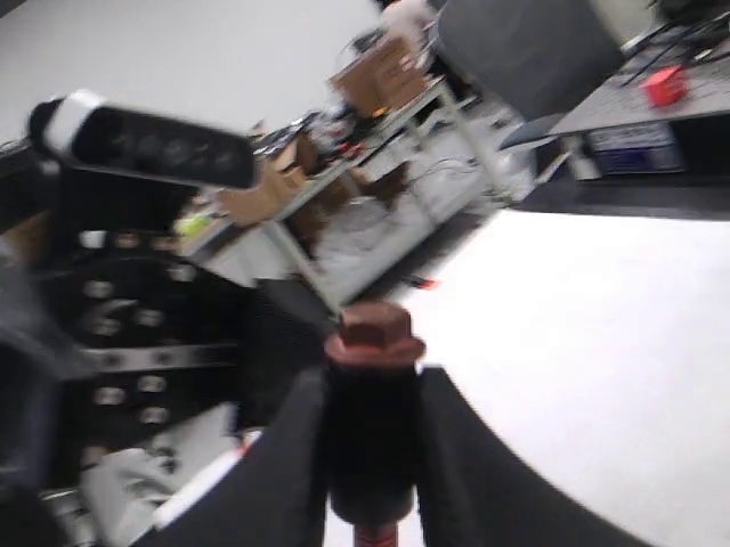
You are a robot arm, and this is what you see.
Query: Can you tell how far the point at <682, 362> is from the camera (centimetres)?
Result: Maybe 42 centimetres.
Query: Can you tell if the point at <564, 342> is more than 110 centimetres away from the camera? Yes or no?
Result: no
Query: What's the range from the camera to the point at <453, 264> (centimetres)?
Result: I'd estimate 79 centimetres.
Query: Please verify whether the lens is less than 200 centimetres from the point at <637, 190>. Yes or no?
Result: yes
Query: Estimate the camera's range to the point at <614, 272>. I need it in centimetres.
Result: Maybe 56 centimetres.
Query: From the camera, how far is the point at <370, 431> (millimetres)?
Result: I'd say 103 millimetres.
